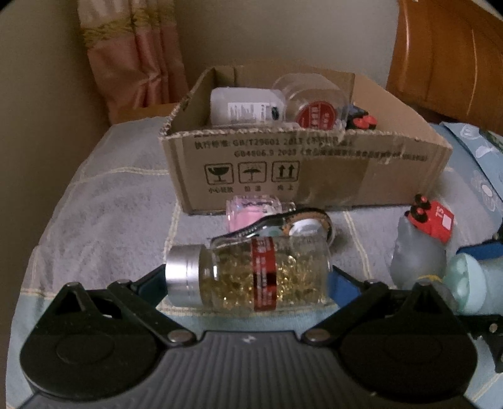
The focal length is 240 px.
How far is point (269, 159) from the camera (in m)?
0.159
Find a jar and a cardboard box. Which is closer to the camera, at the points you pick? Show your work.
Jar: pixel (280, 273), depth ≈ 11.6 cm
Cardboard box: pixel (323, 169), depth ≈ 16.6 cm
Depths: 11.6 < 16.6
Answer: jar
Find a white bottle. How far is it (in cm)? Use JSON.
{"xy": [231, 105], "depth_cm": 23.6}
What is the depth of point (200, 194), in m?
0.181
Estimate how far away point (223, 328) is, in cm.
13.6
